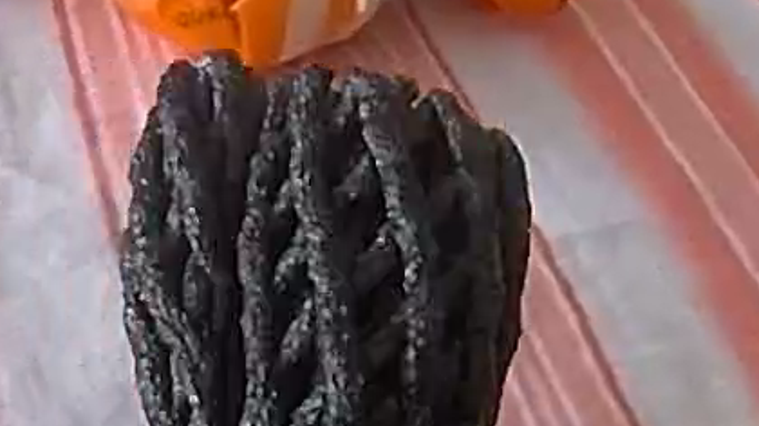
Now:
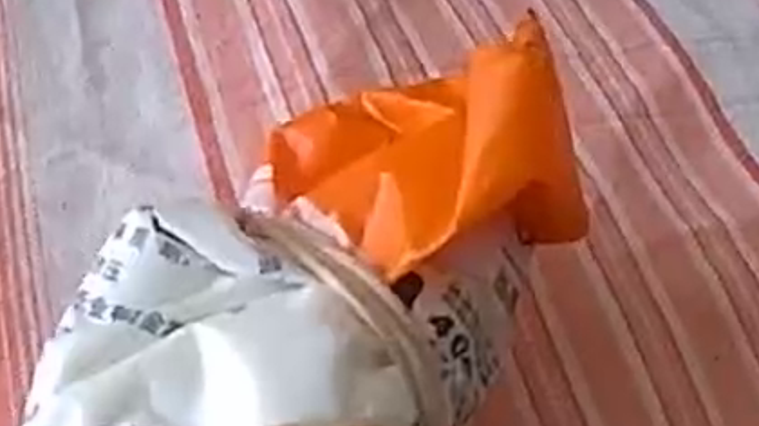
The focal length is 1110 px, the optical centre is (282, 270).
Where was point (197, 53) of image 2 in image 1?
[91, 89]
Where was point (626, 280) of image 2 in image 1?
hidden
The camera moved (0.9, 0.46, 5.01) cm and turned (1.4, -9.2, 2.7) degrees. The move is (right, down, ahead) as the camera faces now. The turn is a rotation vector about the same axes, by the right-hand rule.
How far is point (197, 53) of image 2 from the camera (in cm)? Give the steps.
Match in image 1: (91, 89)
Lens distortion: small
With the camera's turn undone = (91, 89) rotated by (-1.4, 9.2, -2.7) degrees = (264, 124)
Disparity in y = 124 - 53 = 71 px
Pixels from centre = 124 - 270 = -146 px
Depth = (focal length * move down - pixels from centre * move ahead) / disparity = (1110 * 0.46 - (-146) * 5.01) / 71 = (510.6 - (-731.46)) / 71 = 1242.06 / 71 = 17.5 cm
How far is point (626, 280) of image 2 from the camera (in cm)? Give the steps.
Match in image 1: hidden, so can't triangulate
Estimated depth: about 14.8 cm
